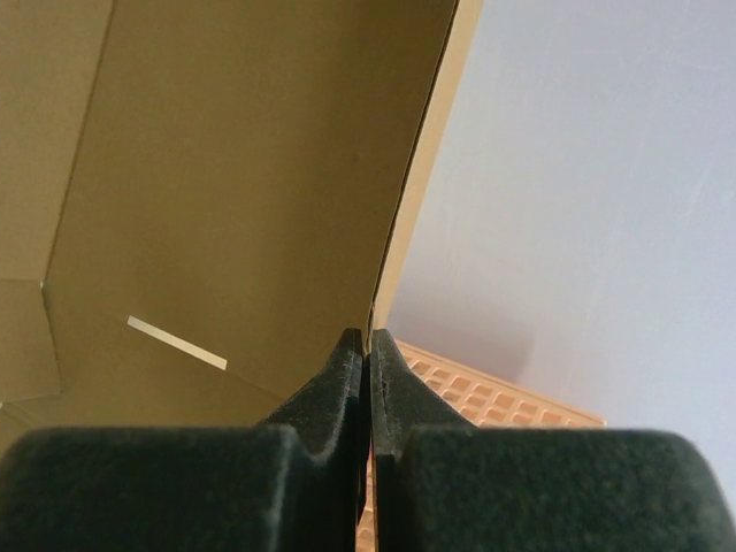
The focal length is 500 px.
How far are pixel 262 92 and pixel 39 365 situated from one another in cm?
16.4

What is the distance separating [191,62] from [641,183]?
35.0 centimetres

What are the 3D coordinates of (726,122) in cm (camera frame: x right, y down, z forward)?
(25.9, -11.1, 35.9)

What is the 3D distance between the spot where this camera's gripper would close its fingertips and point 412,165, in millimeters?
62

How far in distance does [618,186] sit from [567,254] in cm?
7.3

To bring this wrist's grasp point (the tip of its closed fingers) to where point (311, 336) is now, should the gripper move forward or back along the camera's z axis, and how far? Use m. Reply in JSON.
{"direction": "forward", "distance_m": 0.035}

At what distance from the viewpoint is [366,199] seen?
0.585 ft

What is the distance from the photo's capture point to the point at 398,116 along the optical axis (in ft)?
0.577

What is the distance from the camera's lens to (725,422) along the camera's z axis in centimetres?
42.9

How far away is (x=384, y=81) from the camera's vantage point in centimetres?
17.9

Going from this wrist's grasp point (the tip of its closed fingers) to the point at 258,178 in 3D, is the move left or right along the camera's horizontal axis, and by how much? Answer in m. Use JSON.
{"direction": "left", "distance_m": 0.042}

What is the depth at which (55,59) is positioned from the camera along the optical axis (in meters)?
0.219

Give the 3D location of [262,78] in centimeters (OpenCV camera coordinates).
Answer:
(-4.2, -7.9, 20.0)

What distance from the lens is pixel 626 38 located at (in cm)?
37.3

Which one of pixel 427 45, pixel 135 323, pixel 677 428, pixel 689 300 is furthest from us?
pixel 677 428

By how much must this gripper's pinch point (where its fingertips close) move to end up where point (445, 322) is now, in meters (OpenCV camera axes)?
(0.086, 0.033, 0.397)

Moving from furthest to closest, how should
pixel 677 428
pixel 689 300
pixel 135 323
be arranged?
1. pixel 677 428
2. pixel 689 300
3. pixel 135 323

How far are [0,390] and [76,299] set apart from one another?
0.049m

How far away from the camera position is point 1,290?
23.0 cm

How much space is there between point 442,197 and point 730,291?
25.6cm

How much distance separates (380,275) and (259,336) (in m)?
0.058

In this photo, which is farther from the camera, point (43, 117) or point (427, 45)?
point (43, 117)

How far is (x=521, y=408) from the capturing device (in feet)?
1.427

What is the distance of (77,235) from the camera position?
0.783ft

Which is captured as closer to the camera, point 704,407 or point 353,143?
point 353,143

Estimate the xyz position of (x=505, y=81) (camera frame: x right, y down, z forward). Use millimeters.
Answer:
(117, -167, 428)

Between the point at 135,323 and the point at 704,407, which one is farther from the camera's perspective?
the point at 704,407
